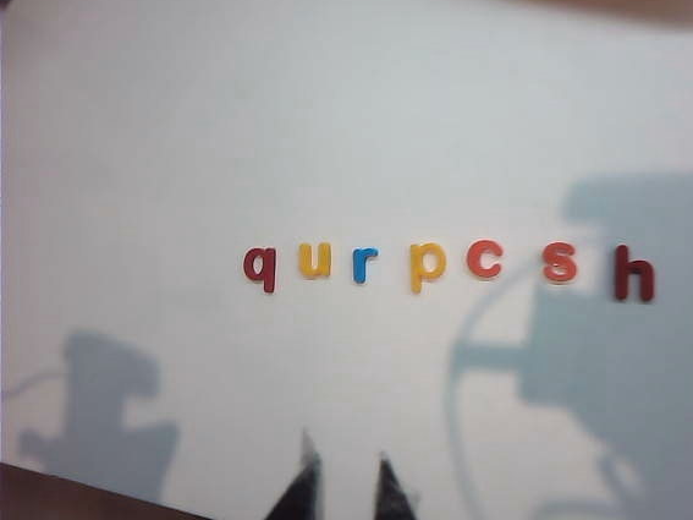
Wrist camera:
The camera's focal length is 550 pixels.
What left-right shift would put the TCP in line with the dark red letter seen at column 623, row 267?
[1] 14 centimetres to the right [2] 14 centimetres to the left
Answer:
1
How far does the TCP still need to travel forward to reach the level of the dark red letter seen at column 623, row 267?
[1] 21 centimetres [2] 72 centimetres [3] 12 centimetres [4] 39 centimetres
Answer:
1
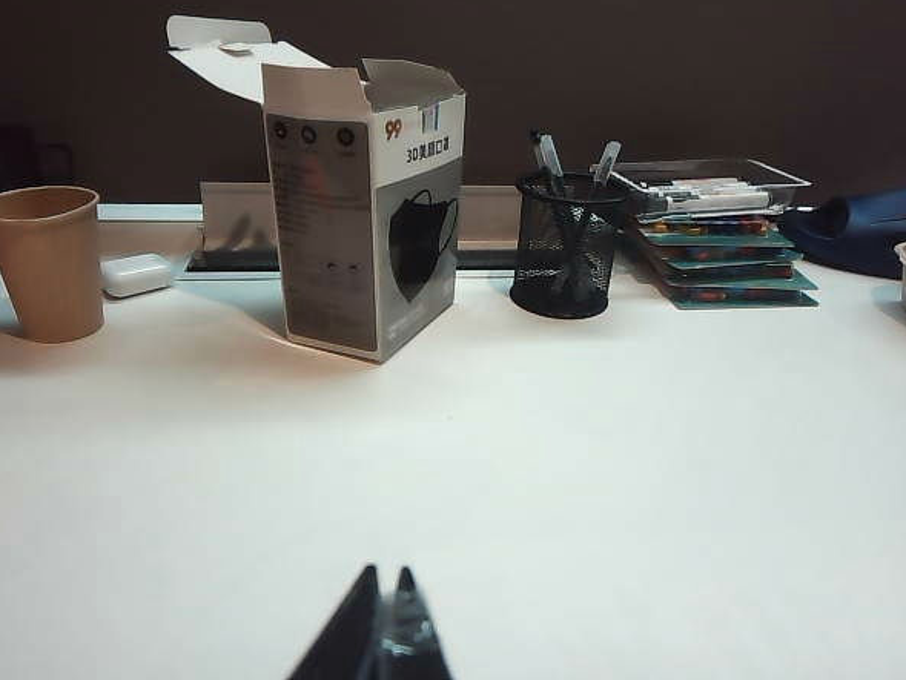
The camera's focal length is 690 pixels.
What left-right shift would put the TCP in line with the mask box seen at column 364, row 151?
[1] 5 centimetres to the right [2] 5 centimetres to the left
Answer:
2
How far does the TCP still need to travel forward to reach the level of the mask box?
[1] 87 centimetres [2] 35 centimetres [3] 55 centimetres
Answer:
2
